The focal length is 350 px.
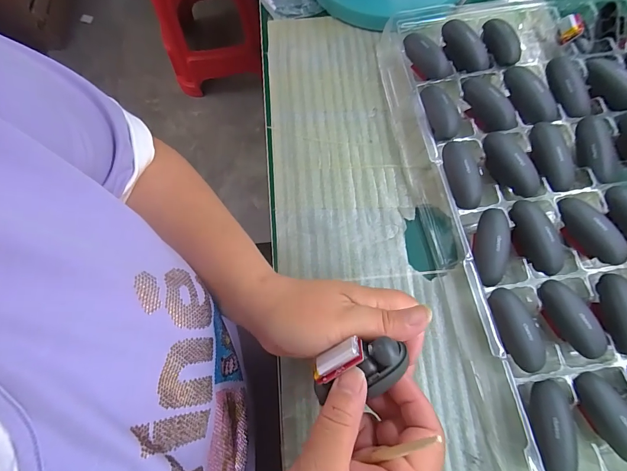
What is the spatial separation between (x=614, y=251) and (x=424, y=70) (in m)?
0.24

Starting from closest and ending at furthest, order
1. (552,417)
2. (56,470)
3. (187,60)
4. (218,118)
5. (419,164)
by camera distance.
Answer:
1. (56,470)
2. (552,417)
3. (419,164)
4. (187,60)
5. (218,118)

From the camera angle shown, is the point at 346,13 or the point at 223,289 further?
the point at 346,13

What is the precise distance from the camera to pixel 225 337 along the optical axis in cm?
28.0

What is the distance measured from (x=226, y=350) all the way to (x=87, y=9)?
1710 mm

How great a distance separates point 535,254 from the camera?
301mm

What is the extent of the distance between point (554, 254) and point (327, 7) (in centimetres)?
36.8

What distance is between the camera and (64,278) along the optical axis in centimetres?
16.8

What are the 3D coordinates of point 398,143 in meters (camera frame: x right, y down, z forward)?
(0.090, -0.096, 0.366)

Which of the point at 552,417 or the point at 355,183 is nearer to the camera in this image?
the point at 552,417

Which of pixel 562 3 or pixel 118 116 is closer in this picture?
pixel 118 116

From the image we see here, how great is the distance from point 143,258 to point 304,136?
0.736 feet

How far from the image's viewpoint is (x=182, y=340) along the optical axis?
217 mm

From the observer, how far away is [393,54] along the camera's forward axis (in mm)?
396

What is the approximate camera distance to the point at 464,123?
0.35m

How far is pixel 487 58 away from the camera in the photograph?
35.8 centimetres

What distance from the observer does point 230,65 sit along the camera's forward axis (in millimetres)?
1140

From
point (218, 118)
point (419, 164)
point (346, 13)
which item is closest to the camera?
point (419, 164)

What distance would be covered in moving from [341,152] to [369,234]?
95 millimetres

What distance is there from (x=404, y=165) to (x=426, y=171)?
22 millimetres

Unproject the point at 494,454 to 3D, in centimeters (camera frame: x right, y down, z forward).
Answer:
(14.4, 17.4, 27.9)

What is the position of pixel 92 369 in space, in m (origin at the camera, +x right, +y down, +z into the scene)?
(-0.107, 0.065, 0.170)

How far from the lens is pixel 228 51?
1.11 meters
